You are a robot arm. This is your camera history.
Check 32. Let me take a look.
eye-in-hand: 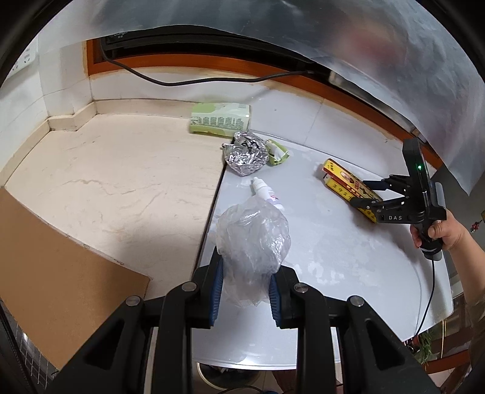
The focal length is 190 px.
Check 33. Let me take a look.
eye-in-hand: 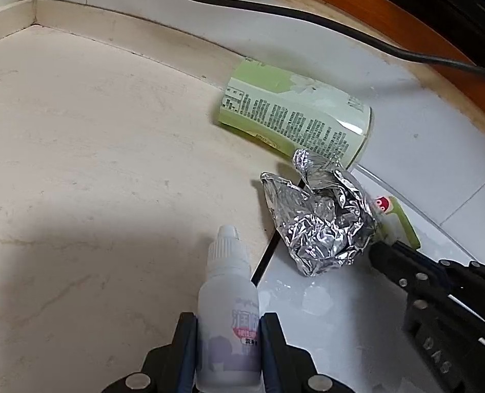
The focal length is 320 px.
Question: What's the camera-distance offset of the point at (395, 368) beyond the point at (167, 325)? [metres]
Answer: 0.024 m

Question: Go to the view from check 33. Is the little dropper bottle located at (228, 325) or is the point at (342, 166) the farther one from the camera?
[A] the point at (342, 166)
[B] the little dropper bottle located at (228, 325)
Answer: A

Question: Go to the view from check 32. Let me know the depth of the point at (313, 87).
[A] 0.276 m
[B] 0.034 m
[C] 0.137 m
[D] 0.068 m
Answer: A

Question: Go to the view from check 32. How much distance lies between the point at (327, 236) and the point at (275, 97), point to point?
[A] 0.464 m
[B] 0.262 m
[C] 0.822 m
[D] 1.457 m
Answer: B

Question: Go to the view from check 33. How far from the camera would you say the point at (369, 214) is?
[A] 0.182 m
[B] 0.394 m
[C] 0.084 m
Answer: A

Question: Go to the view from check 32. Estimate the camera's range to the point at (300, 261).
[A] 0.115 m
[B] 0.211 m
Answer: B

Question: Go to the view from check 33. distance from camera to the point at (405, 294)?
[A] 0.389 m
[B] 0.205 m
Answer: B

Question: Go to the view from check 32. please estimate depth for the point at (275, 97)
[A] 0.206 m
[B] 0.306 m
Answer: B

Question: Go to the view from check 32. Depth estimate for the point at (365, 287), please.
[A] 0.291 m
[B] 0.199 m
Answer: B

